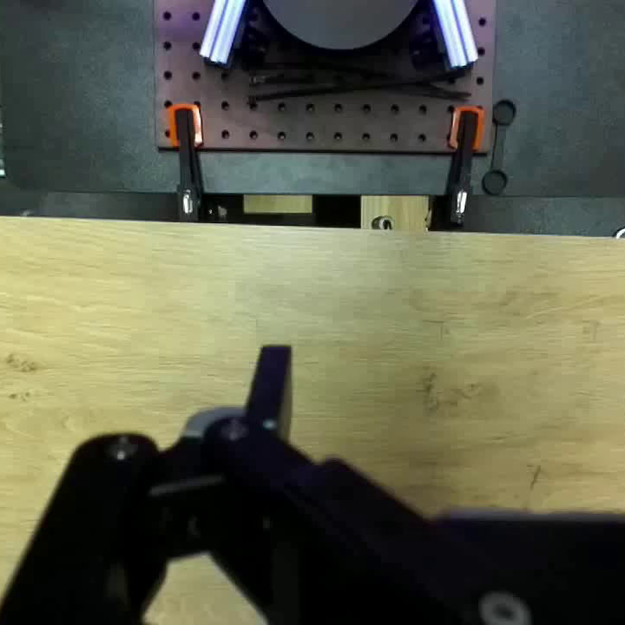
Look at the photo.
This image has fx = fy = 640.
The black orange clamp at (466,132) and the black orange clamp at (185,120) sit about 0.257 meters from each other.
